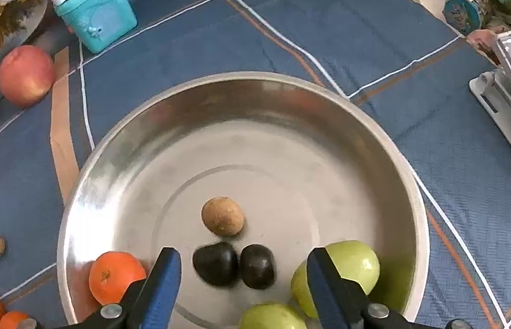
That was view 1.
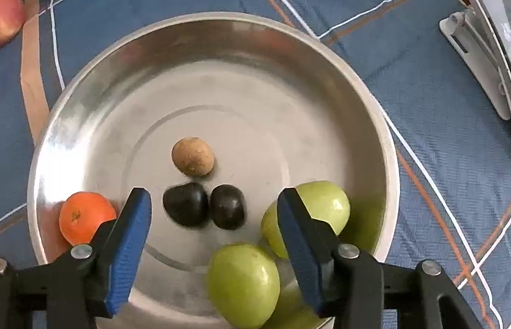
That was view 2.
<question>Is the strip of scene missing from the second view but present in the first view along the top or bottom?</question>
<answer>top</answer>
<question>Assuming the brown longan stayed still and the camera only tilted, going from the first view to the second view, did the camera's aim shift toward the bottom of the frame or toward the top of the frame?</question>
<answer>toward the bottom of the frame</answer>
